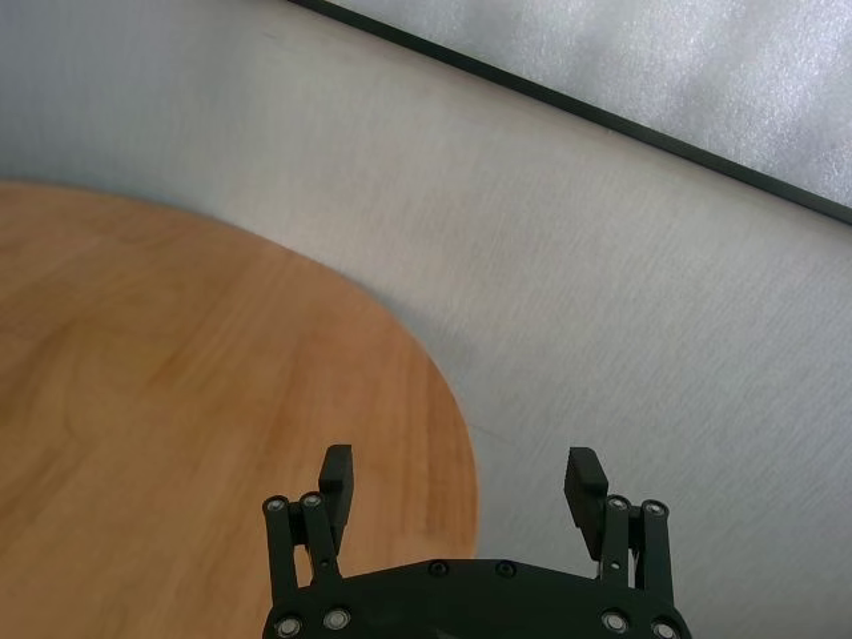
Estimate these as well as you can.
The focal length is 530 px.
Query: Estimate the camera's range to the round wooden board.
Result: 0.362 m.
